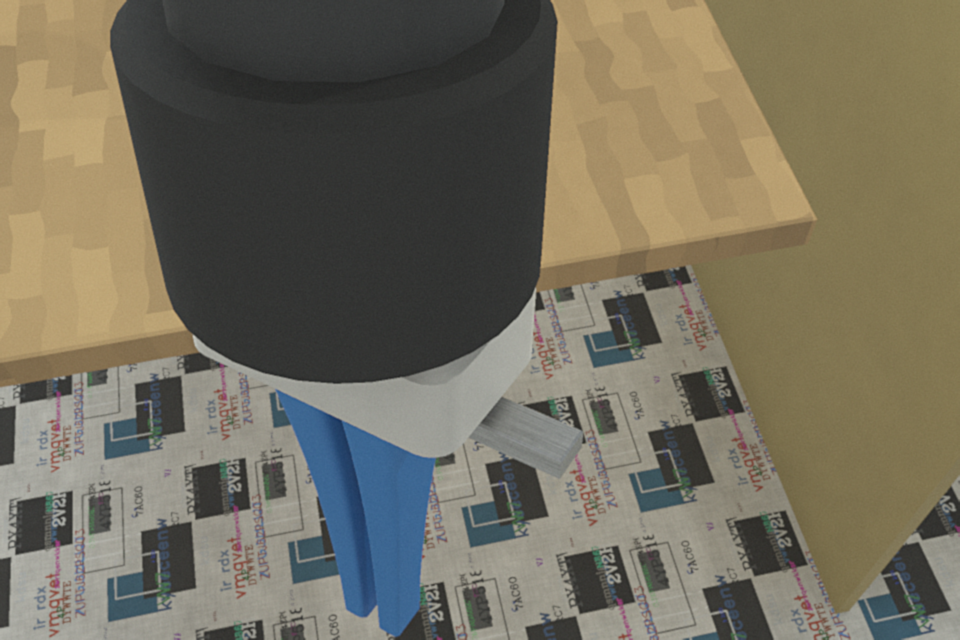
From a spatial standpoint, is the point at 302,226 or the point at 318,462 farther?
the point at 318,462

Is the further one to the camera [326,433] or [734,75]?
[734,75]

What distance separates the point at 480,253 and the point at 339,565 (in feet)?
0.435

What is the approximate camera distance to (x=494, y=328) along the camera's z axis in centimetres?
19.6

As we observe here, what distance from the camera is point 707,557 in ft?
5.062

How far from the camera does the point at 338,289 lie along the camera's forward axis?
174 mm

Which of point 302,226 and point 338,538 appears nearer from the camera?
point 302,226

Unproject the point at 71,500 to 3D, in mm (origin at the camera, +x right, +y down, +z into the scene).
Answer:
(-605, 267, 1594)

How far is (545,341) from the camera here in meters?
1.754

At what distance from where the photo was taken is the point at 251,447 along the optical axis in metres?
1.644

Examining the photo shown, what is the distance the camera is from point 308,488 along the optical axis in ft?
5.266

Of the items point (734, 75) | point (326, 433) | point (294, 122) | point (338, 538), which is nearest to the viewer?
point (294, 122)

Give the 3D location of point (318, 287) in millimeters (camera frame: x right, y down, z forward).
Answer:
(-26, -5, 173)

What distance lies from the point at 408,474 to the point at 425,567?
1330 mm

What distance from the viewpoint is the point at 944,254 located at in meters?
1.069

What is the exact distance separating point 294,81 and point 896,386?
3.833 ft

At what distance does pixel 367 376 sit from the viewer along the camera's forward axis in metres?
0.187

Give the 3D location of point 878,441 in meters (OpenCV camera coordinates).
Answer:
(0.473, 0.144, 1.278)

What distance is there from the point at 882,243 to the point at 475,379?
3.546 feet

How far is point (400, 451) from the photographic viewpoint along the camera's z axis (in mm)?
233

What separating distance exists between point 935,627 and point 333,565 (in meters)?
0.842

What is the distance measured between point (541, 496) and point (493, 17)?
146.1cm

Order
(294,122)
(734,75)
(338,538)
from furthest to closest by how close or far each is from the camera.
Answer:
1. (734,75)
2. (338,538)
3. (294,122)
